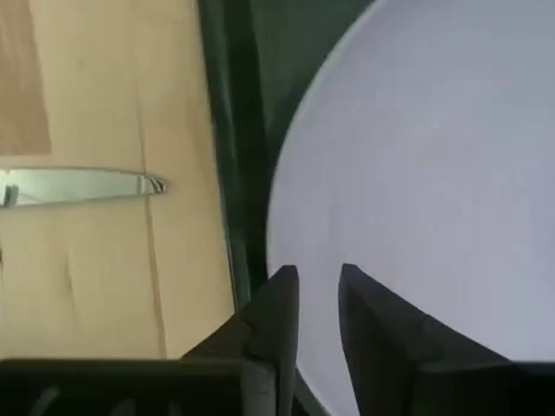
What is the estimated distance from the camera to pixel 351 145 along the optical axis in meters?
0.168

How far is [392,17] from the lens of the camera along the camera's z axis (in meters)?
0.152

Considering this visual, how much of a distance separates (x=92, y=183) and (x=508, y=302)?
8.21 inches

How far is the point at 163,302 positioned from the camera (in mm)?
195

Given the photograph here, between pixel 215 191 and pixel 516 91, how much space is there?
0.470 ft

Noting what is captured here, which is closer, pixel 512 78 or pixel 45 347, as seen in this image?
pixel 512 78

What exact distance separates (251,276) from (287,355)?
0.351 feet

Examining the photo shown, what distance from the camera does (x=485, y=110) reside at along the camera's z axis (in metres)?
0.175

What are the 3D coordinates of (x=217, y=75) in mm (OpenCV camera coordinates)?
(-25, -56, 166)

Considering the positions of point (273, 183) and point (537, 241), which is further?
point (537, 241)

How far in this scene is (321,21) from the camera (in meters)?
0.170

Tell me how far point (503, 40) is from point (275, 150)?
0.357ft

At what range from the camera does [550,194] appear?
18.4 centimetres

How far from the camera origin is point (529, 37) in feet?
0.554

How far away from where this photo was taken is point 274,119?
0.176 m

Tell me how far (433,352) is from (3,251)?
204mm

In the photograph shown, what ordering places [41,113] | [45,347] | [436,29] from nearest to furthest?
[436,29], [41,113], [45,347]

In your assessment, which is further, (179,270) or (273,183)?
(179,270)

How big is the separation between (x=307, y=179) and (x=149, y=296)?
3.89 inches

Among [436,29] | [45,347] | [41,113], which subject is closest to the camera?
[436,29]

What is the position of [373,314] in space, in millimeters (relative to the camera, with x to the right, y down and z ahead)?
(18, 20, 75)

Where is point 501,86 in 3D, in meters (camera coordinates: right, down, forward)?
(0.099, -0.054, 0.173)

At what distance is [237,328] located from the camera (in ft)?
0.223
